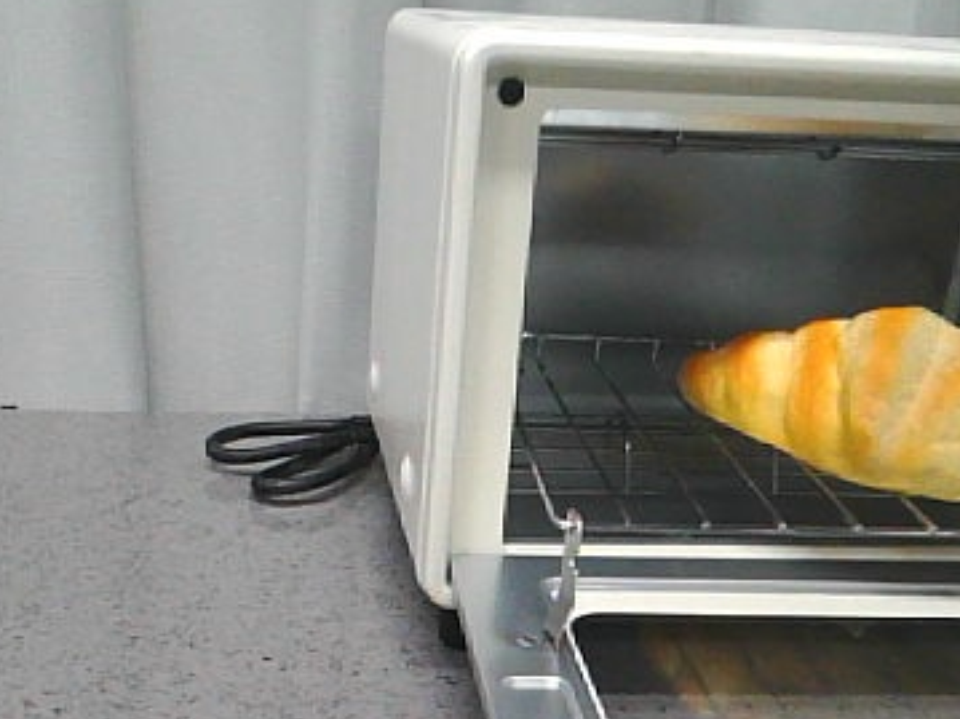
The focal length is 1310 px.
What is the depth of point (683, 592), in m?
0.422
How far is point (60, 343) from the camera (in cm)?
66.3
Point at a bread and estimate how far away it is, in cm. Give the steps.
Pixel: (899, 402)
Opposite edges: (920, 494), (957, 327)
Size in pixels = sqrt((957 - 920)^2 + (494 - 327)^2) = 171 px
Physical size: about 5.4 cm
Distance = focal length * physical size / size in pixels = 1310 * 5.4 / 171 = 41.4 cm
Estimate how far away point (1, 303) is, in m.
0.650
